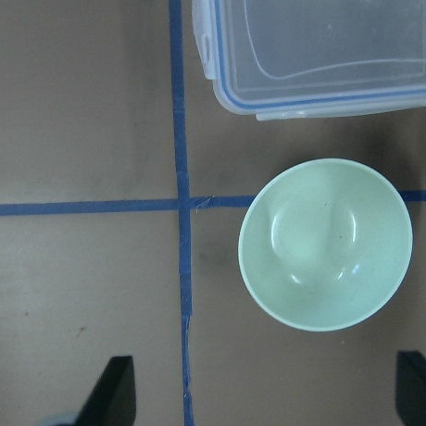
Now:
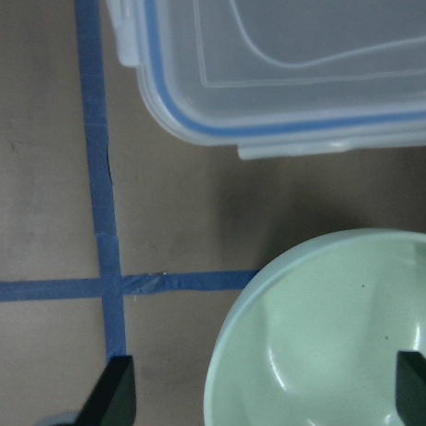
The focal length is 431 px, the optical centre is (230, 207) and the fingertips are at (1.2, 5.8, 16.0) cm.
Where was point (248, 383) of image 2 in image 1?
[261, 255]
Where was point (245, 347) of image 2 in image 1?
[258, 234]
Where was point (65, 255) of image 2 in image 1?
[159, 184]
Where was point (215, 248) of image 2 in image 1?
[241, 182]
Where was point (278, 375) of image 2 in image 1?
[277, 255]
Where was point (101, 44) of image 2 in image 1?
[183, 69]
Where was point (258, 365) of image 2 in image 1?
[266, 248]
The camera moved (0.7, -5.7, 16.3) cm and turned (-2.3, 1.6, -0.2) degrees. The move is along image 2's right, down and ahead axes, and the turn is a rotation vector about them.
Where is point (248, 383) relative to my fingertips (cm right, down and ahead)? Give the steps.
In image 1: (261, 255)
Lens distortion: small
Without the rotation = (261, 255) rotated by (2.3, -1.6, 0.2) degrees = (249, 238)
Disparity in y = 238 − 383 = -145 px
Pixels from centre = 238 − 207 = 31 px
Depth = (focal length × move down − pixels from centre × move ahead) ÷ disparity = (431 × (-5.7) − 31 × 16.3) ÷ (-145) = (-2456.7 − 505.3) ÷ (-145) = -2962 ÷ (-145) = 20.4 cm
Right of the camera = (x − centre x) × depth ÷ focal length = (248 − 230) × 20.4 ÷ 431 = 0.9 cm
Down from the camera = (y − centre y) × depth ÷ focal length = (383 − 207) × 20.4 ÷ 431 = 8.3 cm
From the fingertips = (right, down, depth) − fingertips = (0.9, 8.3, 20.4) − (1.2, 5.8, 16.0) = (-0.3, 2.5, 4.4) cm
Between the fingers? no
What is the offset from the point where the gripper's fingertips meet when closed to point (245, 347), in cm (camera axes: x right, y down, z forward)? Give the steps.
In image 1: (258, 234)
Lens distortion: small
Without the rotation = (258, 234) rotated by (2.3, -1.6, 0.2) degrees = (246, 217)
Disparity in y = 217 − 347 = -130 px
Pixels from centre = 217 − 207 = 10 px
Depth = (focal length × move down − pixels from centre × move ahead) ÷ disparity = (431 × (-5.7) − 10 × 16.3) ÷ (-130) = (-2456.7 − 163) ÷ (-130) = -2619.7 ÷ (-130) = 20.2 cm
Right of the camera = (x − centre x) × depth ÷ focal length = (245 − 230) × 20.2 ÷ 431 = 0.7 cm
Down from the camera = (y − centre y) × depth ÷ focal length = (347 − 207) × 20.2 ÷ 431 = 6.6 cm
From the fingertips = (right, down, depth) − fingertips = (0.7, 6.6, 20.2) − (1.2, 5.8, 16.0) = (-0.5, 0.8, 4.2) cm
Between the fingers? no
